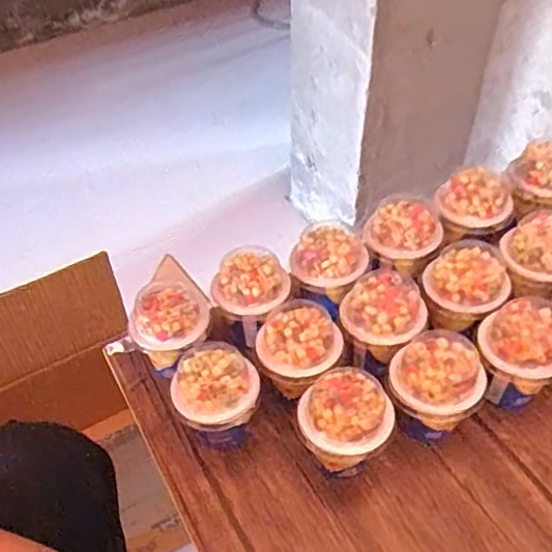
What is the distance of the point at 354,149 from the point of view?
3.825 feet

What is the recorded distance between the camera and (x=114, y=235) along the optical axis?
1.432m

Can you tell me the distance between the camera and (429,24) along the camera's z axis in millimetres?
1064

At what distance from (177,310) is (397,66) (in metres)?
0.721

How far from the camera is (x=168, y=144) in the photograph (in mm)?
1656

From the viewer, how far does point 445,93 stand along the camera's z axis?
1187 mm

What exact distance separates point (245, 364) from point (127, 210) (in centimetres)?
106.2

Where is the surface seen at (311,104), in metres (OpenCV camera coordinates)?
(0.061, -0.315, 1.301)

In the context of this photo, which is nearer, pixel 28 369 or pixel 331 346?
pixel 331 346

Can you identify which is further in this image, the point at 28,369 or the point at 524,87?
the point at 524,87

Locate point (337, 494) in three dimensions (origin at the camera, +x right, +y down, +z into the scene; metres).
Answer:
(0.047, 0.173, 0.467)

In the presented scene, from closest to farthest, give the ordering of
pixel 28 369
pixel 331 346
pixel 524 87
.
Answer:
pixel 331 346 < pixel 28 369 < pixel 524 87

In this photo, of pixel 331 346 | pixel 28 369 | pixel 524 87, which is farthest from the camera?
pixel 524 87

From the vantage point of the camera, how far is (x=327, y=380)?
45.9 cm

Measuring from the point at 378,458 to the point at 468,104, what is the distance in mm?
903

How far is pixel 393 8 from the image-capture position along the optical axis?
102.0 cm

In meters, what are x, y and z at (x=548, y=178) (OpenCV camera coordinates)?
(0.252, -0.082, 0.638)

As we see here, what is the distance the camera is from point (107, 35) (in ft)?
6.657

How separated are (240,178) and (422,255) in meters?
0.992

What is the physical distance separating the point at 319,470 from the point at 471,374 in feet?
0.447

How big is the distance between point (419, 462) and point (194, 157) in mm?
1227

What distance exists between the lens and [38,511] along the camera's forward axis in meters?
0.460
